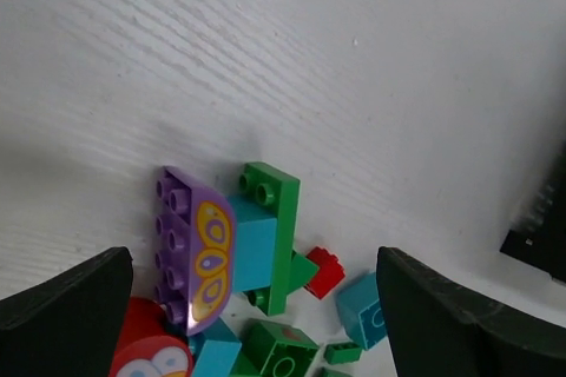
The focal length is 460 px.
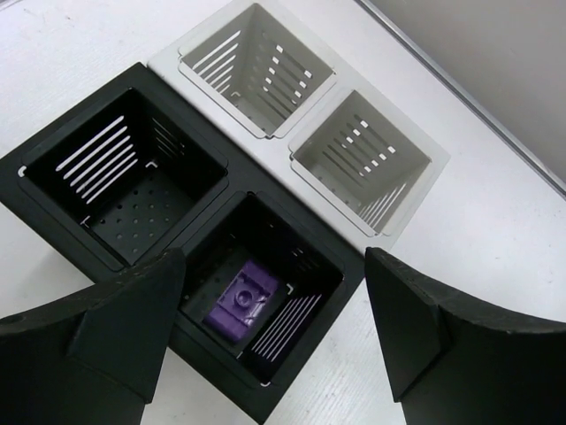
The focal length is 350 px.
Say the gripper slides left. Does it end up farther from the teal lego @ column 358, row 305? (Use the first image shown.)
yes
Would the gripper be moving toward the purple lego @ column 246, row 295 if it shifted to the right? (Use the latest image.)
no
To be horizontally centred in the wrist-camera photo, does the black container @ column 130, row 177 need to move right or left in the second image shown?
right
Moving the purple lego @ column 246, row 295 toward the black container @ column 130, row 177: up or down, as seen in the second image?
up
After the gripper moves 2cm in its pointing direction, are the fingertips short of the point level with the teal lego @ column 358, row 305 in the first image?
yes
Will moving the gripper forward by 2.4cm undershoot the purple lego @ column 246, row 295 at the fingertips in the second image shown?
yes
